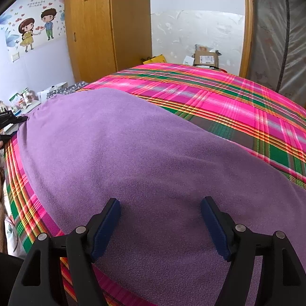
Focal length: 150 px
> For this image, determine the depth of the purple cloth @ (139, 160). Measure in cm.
14.7
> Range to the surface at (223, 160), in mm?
138
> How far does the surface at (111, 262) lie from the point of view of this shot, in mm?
83
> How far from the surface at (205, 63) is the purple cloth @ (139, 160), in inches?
50.7
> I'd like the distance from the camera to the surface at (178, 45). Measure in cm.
116.5
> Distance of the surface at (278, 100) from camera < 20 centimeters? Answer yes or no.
no
